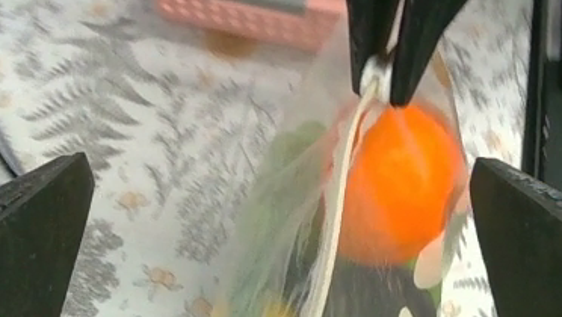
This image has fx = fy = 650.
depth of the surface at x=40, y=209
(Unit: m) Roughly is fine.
0.12 m
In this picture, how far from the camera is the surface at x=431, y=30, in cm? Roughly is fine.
21 cm
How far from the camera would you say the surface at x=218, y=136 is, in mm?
492 mm
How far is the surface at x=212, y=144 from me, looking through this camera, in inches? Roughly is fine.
19 in
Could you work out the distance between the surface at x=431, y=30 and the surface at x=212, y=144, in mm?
303 mm
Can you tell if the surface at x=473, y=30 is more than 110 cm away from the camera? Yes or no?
no
